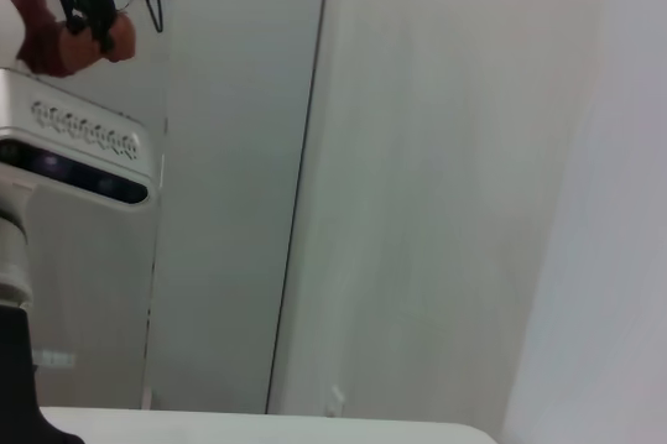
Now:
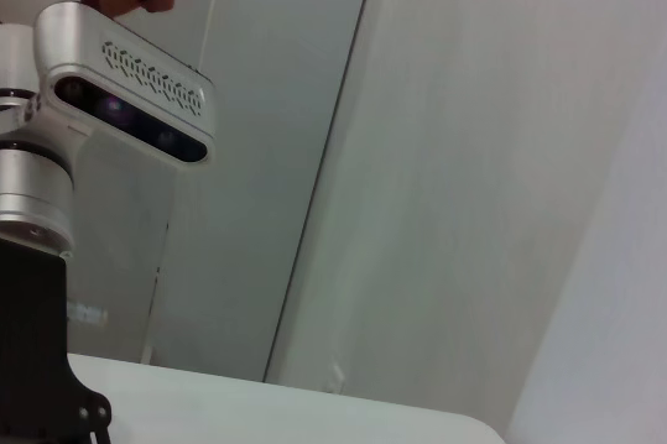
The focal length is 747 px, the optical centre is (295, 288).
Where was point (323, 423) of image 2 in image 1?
out of view
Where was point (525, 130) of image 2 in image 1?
[485, 138]
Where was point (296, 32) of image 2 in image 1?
[259, 67]
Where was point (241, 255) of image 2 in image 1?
[230, 289]
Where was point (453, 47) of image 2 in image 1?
[410, 65]
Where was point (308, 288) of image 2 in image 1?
[299, 315]
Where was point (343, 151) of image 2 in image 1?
[318, 177]
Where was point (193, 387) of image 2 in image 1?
[183, 423]
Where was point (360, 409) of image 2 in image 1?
[352, 428]
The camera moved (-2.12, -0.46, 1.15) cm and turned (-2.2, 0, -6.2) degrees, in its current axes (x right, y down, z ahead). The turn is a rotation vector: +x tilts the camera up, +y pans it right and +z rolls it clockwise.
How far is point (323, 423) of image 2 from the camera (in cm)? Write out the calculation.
Match in image 1: out of view, so can't triangulate
Depth ≈ 66.0 cm
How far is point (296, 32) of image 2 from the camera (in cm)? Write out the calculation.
Match in image 1: (259, 67)
Lens distortion: small
Without the rotation = (259, 67) rotated by (2.2, 0, 6.2) degrees = (284, 33)
Disparity in x = 284 - 296 = -12 px
Pixels from centre = 284 - 295 = -11 px
Depth = (focal length · move right - pixels from centre · move ahead) / disparity = (747 · (-2.12) - (-11) · 1.15) / (-12) = (-1583.64 - (-12.65)) / (-12) = -1570.99 / (-12) = 130.9 cm
